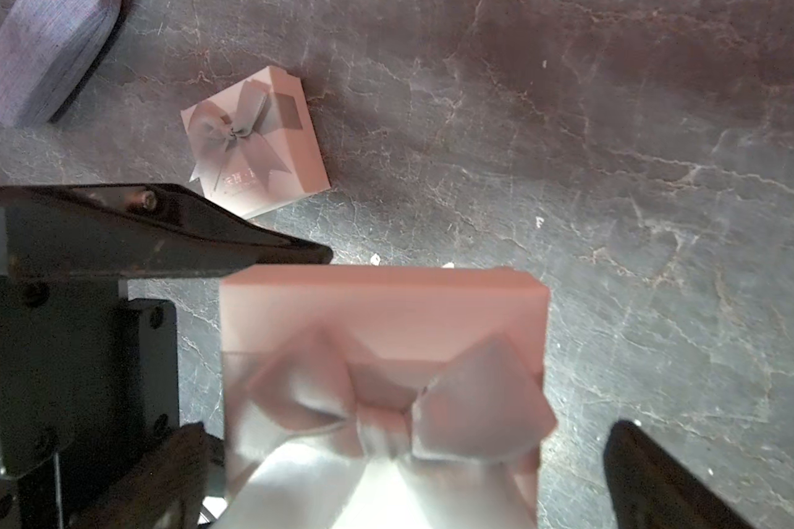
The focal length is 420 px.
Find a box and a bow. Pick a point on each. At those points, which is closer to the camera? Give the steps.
Box: pixel (252, 136), depth ~ 24.9 cm
Bow: pixel (478, 417), depth ~ 8.3 cm
Depths: 8.3 < 24.9
Closer: bow
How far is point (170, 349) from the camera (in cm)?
16.4
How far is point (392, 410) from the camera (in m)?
0.09
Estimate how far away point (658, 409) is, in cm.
22.1
